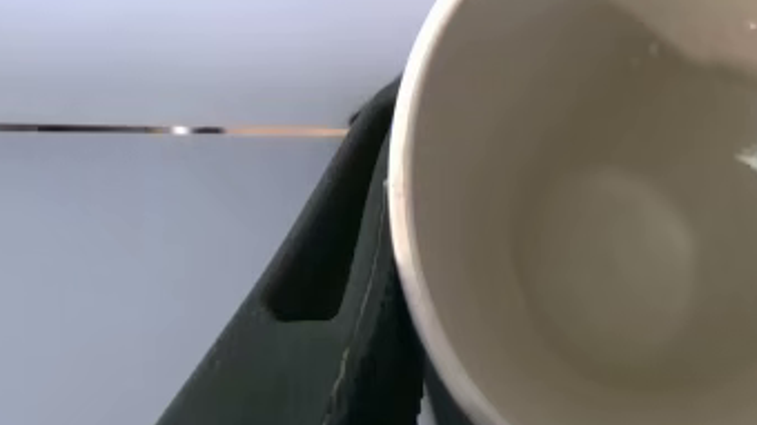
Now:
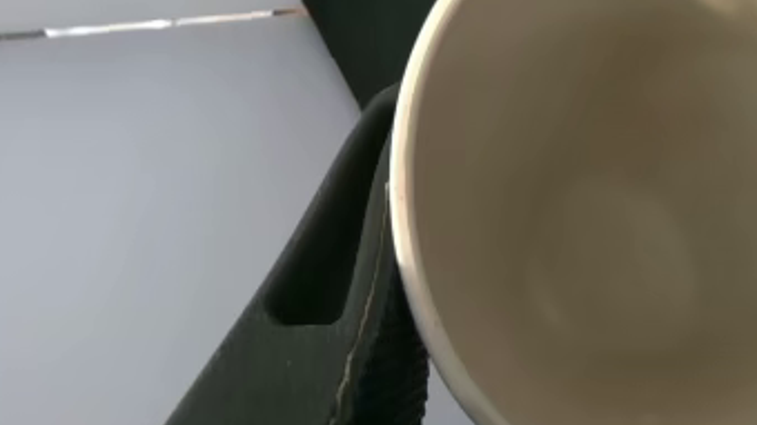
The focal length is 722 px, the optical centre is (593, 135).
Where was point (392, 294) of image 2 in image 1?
on the gripper
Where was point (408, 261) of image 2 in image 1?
on the gripper
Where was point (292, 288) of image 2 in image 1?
on the gripper
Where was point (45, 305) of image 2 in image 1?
out of view
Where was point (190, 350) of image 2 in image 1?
out of view
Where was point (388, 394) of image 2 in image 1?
on the gripper
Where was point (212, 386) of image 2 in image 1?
on the gripper
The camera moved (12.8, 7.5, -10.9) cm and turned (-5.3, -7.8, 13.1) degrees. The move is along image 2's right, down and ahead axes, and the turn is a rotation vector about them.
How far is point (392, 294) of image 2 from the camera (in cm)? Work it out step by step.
In image 1: it moves with the camera, so can't triangulate
Estimated depth ≈ 8.1 cm
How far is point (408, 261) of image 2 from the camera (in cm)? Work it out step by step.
In image 1: it moves with the camera, so can't triangulate
Estimated depth ≈ 7.8 cm
